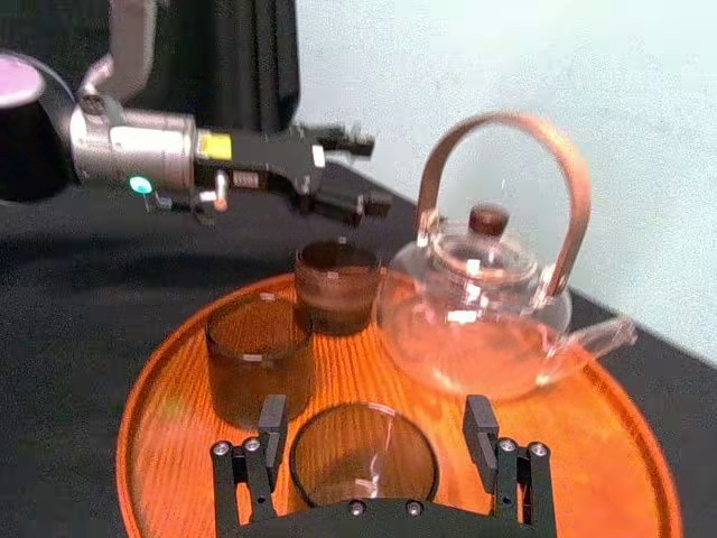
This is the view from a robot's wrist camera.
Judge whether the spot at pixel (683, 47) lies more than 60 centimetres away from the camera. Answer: Nope
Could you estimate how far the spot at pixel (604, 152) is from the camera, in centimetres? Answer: It's about 44.4 centimetres away.
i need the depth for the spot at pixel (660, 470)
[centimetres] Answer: About 25.8 centimetres.
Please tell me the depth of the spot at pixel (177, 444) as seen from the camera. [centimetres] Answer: It's 25.9 centimetres away.
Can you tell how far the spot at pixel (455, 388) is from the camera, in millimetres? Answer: It's 305 millimetres away.
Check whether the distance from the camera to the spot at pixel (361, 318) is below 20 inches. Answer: Yep
